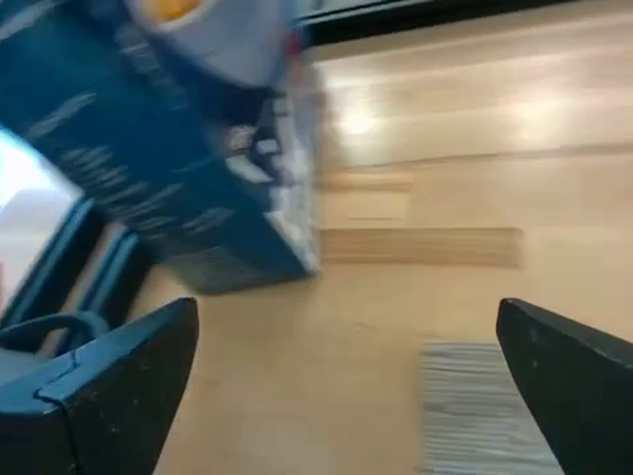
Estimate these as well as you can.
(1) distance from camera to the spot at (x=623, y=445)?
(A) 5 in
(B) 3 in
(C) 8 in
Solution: B
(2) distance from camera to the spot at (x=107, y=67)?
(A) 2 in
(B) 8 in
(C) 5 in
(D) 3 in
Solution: C
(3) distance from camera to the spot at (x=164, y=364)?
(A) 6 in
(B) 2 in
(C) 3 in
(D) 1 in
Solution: C
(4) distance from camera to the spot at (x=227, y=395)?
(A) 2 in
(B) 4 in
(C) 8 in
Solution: C
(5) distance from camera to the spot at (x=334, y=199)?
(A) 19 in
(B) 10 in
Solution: B
